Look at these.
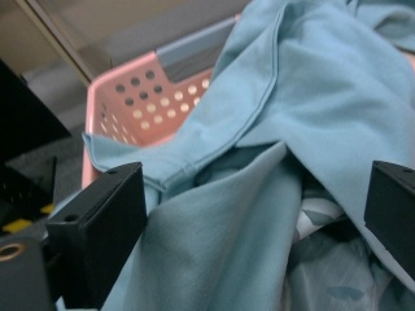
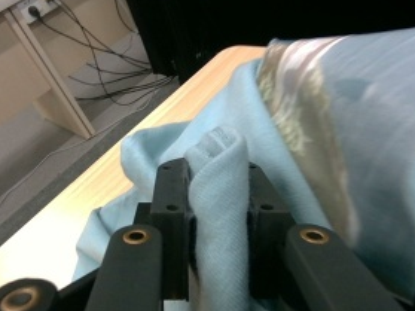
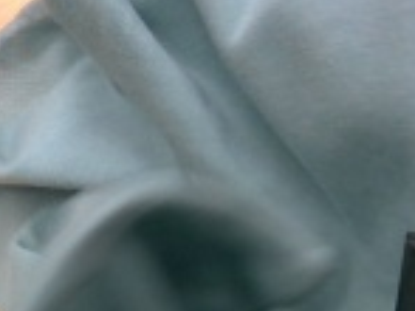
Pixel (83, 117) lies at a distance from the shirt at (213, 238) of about 6.2 centimetres.
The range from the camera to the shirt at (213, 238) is 11.1 centimetres.
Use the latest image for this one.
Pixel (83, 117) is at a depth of 15.8 centimetres.
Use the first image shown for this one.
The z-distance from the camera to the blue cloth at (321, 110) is 14.6 centimetres.
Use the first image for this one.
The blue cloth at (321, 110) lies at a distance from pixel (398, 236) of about 8.6 centimetres.
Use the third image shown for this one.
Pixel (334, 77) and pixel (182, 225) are 3.7 centimetres apart.
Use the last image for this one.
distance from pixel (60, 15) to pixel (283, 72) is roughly 5.3 centimetres
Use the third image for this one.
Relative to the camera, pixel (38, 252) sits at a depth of 15.0 centimetres.
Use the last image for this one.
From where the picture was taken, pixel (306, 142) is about 12.1 centimetres away.
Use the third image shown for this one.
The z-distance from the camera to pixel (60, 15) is 13.8 centimetres.
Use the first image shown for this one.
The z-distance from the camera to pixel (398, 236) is 7.4 centimetres.
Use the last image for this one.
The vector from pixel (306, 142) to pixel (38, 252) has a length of 7.3 centimetres.
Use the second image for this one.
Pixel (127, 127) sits 167.3 centimetres from the camera.
